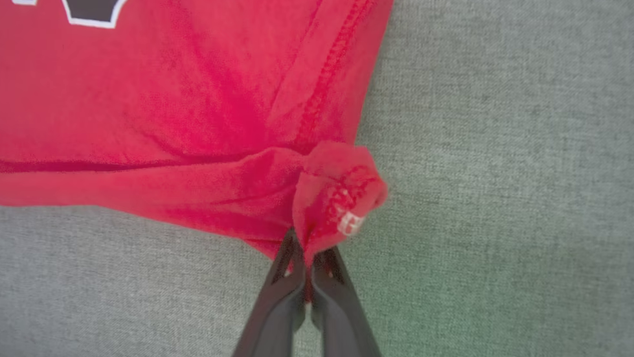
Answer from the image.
[INFO] estimated depth of pixel (x=359, y=325) (cm): 6.3
[INFO] pixel (x=511, y=21) depth (from camera) (cm): 11.9
[INFO] pixel (x=26, y=24) depth (cm): 13.6
[INFO] pixel (x=564, y=243) vs pixel (x=46, y=37) nearer: pixel (x=564, y=243)
[INFO] excess range of pixel (x=21, y=197) relative to pixel (x=460, y=348) (cm): 2.3
[INFO] measured distance pixel (x=26, y=24) to pixel (x=359, y=325) (cm): 18.8
[INFO] true distance pixel (x=46, y=37) to pixel (x=21, y=197) (cm): 7.4
[INFO] pixel (x=564, y=243) distance from pixel (x=511, y=21) (cm): 8.3
